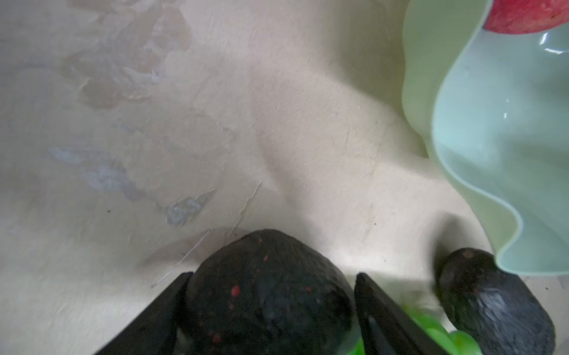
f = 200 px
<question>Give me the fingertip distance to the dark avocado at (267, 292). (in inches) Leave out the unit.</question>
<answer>1.0</answer>
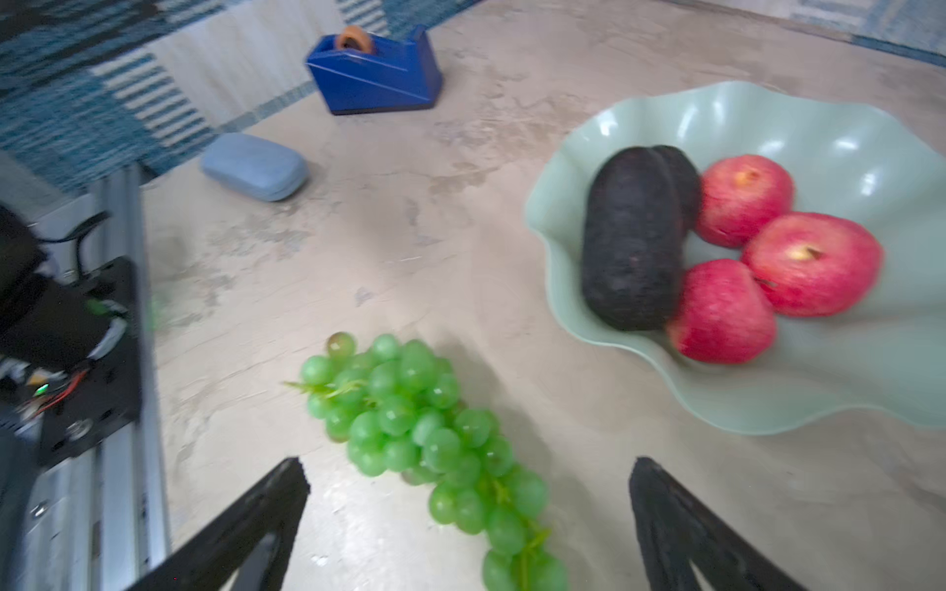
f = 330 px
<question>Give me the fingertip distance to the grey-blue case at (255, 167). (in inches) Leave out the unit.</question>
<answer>15.3</answer>
